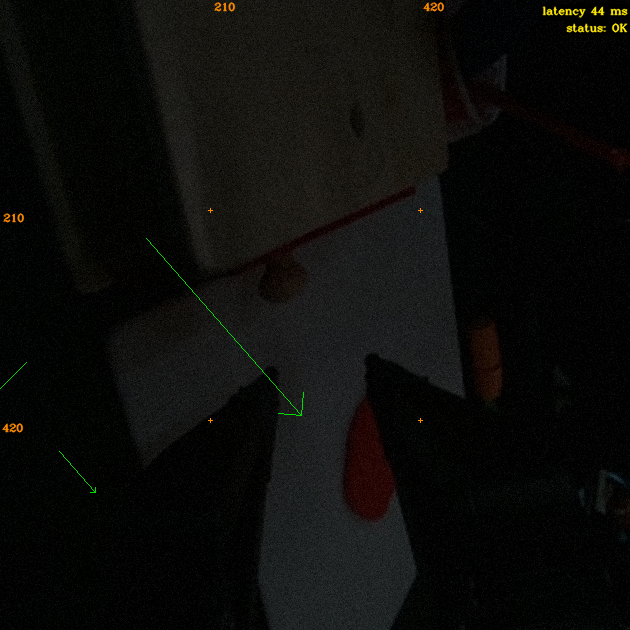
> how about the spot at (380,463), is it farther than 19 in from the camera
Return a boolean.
False
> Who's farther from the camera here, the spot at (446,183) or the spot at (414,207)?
spot at (446,183)
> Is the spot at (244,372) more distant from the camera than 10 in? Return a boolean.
False
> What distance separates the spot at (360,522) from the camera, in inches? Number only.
11.2
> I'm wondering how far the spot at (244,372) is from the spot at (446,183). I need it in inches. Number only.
11.6
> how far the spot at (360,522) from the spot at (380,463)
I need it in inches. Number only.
1.4
